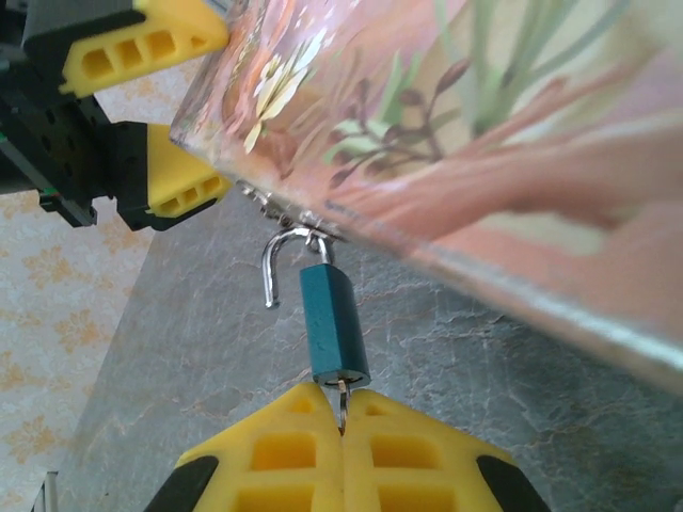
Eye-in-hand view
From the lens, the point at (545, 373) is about 4 inches away.
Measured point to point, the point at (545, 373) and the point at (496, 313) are 1 inch apart.
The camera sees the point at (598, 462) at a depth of 4 inches.
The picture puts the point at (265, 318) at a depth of 10 inches.
